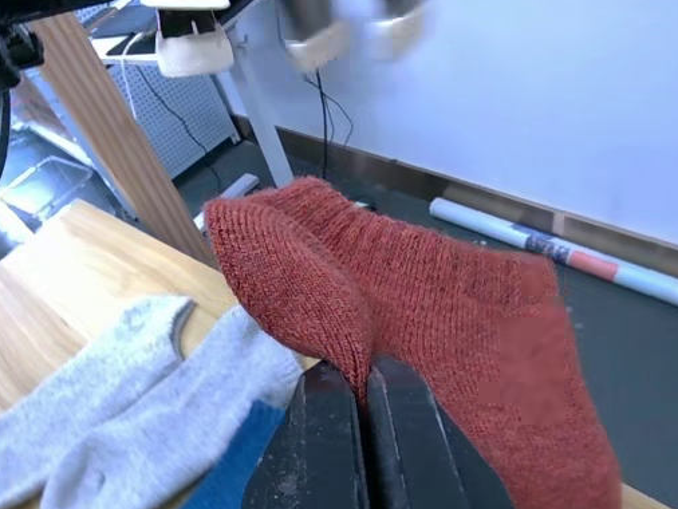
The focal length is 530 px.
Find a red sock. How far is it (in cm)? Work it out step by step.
Pixel: (469, 314)
Edges: (292, 184), (620, 502)
Size in the image = √((620 − 292)² + (502 − 184)²) = 457 px
Physical size ≈ 10.1 cm
Distance from the camera = focal length × physical size ÷ size in the image = 530 × 10.1 ÷ 457 = 11.7 cm
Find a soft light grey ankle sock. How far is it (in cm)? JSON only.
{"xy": [4, 464], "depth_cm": 34.1}
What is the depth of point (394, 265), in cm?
12.8
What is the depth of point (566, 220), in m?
1.16
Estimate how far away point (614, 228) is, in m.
1.08
